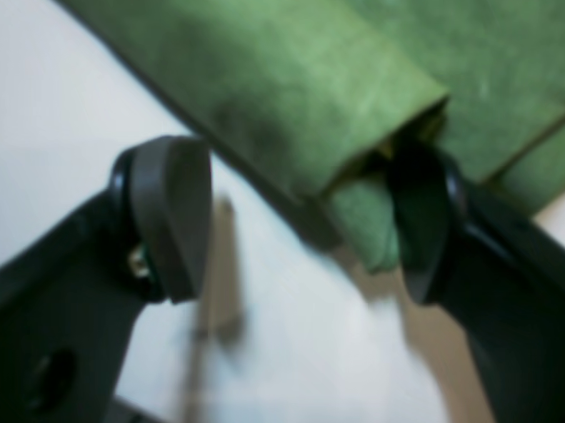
From where this photo was taken, how far away is pixel 117,59, in mm? Format: JSON -> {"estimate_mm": 124}
What is the distance between pixel 212,300 and pixel 117,59, measured point to point, in mm? Format: JSON -> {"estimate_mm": 81}
For pixel 76,266 and pixel 231,225, whose distance to the camera is larger? Format: JSON -> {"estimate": "pixel 231,225"}
